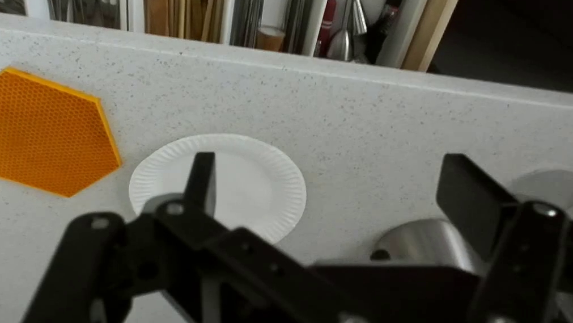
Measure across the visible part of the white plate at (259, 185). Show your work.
True span ≈ 21.9 cm
Edge pixels: (140, 163), (306, 200)
Span in pixels = √((306 - 140)² + (200 - 163)²) = 170 px
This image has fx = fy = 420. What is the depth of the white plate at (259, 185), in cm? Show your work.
Depth = focal length × true span / span in pixels = 420 × 21.9 / 170 = 54.1 cm
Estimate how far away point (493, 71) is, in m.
0.726
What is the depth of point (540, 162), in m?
0.516
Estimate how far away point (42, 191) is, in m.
0.555
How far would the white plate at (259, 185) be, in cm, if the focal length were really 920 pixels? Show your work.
Depth = focal length × true span / span in pixels = 920 × 21.9 / 170 = 118.5 cm
